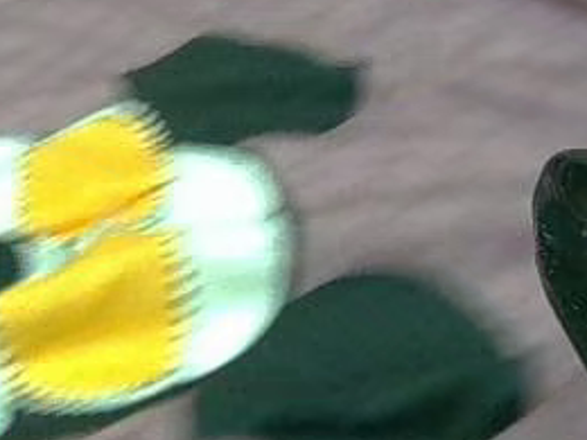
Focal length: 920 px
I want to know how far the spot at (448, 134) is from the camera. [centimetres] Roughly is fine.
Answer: 36 cm
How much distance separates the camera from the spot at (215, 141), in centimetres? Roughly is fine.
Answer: 37 cm
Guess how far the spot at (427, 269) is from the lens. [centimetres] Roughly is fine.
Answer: 31 cm
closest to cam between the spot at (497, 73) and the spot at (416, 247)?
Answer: The spot at (416, 247)
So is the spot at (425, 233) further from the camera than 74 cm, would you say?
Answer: Nope
